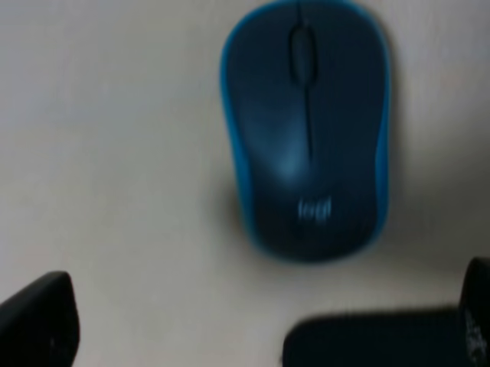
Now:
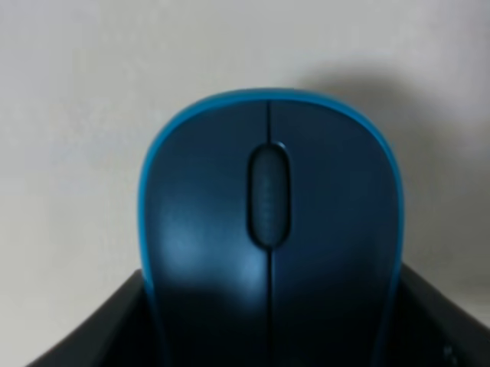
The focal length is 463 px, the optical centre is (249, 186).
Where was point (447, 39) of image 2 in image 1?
out of view
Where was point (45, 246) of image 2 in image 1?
[105, 199]
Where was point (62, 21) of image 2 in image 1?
out of view
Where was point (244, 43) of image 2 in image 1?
out of view
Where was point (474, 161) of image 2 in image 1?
out of view
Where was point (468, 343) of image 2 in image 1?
on the gripper
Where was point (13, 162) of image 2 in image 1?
[74, 119]
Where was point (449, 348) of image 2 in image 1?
on the gripper
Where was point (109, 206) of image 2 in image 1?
[165, 158]
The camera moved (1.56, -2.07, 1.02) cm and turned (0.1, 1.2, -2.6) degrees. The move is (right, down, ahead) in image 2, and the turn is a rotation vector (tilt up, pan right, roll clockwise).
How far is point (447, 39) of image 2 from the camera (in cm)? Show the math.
In image 1: out of view, so can't triangulate
Depth ≈ 15.3 cm
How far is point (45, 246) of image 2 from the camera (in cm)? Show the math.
In image 1: (105, 199)
Lens distortion: small
With the camera's turn undone = (105, 199) rotated by (-0.1, -1.2, 2.6) degrees = (94, 193)
Parallax in y = 193 − 246 = -53 px
Pixels from centre = 193 − 186 = 7 px
Depth = (focal length × move down − pixels from centre × move ahead) / parallax = (463 × (-2.07) − 7 × 1.02) / (-53) = (-958.41 − 7.14) / (-53) = -965.55 / (-53) = 18.2 cm
